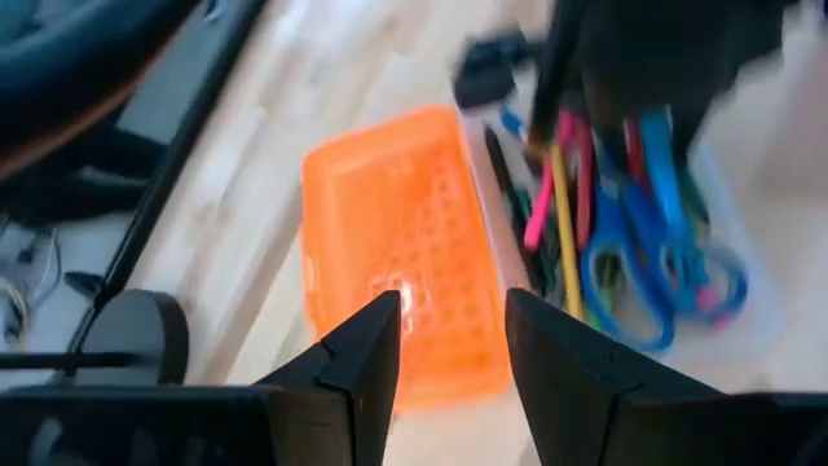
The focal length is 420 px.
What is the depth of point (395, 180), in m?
0.347
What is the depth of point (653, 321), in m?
0.251
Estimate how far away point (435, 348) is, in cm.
30.0
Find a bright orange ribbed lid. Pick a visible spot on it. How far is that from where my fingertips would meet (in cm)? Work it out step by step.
Where the fingertips would meet: pixel (455, 311), depth ~ 11.0 cm
Bright orange ribbed lid: pixel (392, 228), depth ~ 33.8 cm
Forward = object depth - fingertip depth = 33.8 - 11.0 = 22.8 cm
Right of the fingertips ~ -3.0 cm
Down from the fingertips ~ -2.6 cm
Straight-line distance = sqrt(forward**2 + right**2 + down**2) = sqrt(22.8**2 + (-3.0)**2 + (-2.6)**2) = 23.1 cm
